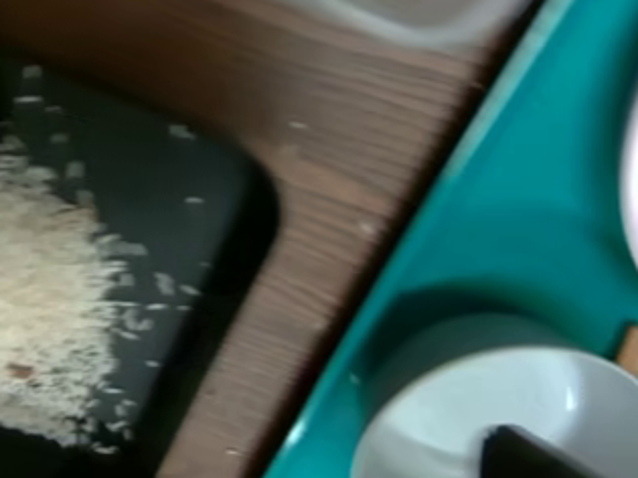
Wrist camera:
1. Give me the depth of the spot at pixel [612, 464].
I'd estimate 11.7 in.
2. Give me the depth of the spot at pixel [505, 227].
I'd estimate 10.8 in.
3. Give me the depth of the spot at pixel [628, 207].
I'd estimate 10.0 in.
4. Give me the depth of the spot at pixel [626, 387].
I'd estimate 10.7 in.
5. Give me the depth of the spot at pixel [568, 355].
I'd estimate 10.4 in.
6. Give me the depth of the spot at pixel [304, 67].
I'd estimate 9.5 in.
